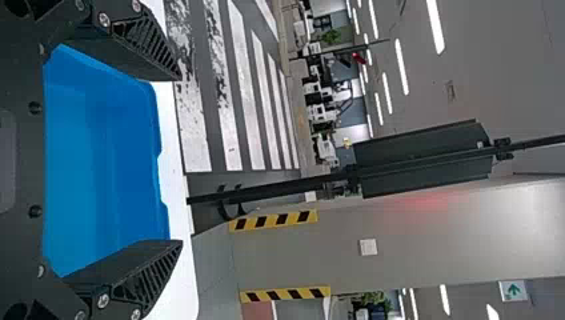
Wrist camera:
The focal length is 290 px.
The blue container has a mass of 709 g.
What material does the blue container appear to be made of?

The blue container appears to be made of plastic.

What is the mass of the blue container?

The mass of the blue container is 709 g.

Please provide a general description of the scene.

The photograph shows an indoor space, apparently an office or laboratory, viewed sideways. A container sits on a white surface between dark gripper fingers, and a black stand holding a dark panel rises nearby. Desks, ceiling lights and a wall with striped markings are visible in the background.

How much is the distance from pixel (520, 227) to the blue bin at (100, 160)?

2.63m.

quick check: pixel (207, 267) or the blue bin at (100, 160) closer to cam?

The blue bin at (100, 160).

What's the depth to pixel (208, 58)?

2.78m.

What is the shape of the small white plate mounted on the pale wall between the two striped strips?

The small plate is roughly square.

